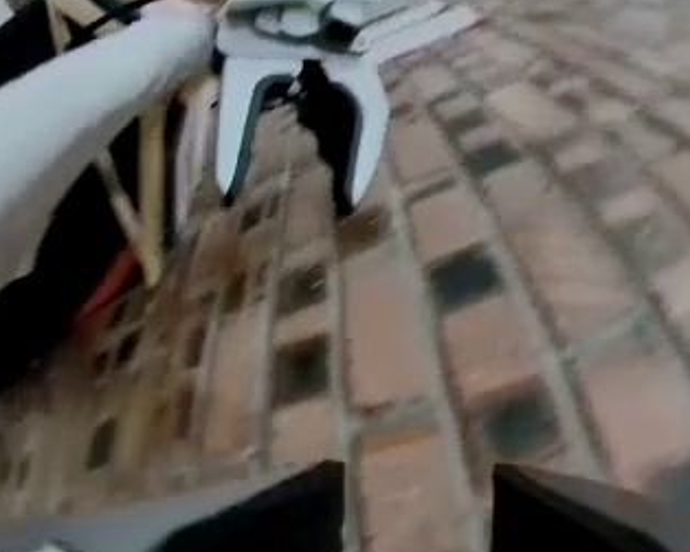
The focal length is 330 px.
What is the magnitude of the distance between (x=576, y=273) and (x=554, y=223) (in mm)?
45

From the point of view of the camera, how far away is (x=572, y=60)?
1.029 feet

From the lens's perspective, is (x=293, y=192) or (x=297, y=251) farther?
(x=293, y=192)

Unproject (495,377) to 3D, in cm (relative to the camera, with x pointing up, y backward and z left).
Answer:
(-5.3, -15.6, -7.8)

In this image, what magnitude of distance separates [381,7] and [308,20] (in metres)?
1.109

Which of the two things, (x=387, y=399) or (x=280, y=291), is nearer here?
(x=387, y=399)

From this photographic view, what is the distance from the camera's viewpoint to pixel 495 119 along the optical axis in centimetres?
29.8

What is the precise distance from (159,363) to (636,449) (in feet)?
1.231

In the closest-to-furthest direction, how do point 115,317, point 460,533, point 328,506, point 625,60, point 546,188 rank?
1. point 328,506
2. point 460,533
3. point 546,188
4. point 625,60
5. point 115,317

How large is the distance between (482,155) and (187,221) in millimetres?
428

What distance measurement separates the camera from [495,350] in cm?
16.5

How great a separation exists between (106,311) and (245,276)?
0.309 m

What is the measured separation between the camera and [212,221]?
1.478ft

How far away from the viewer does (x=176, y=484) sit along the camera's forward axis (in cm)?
21.1

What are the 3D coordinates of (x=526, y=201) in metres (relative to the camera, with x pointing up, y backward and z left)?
(0.057, -0.217, -0.130)

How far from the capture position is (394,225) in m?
0.266

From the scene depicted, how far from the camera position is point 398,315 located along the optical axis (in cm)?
21.1

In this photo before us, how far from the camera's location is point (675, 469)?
0.086 m

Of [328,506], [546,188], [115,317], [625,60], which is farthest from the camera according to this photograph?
[115,317]

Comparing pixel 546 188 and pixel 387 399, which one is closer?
pixel 387 399

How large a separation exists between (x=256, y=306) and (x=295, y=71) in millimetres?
184

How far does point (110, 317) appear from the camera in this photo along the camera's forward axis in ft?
1.458

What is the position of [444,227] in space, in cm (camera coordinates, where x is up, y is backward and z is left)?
(3.7, -23.9, -7.4)
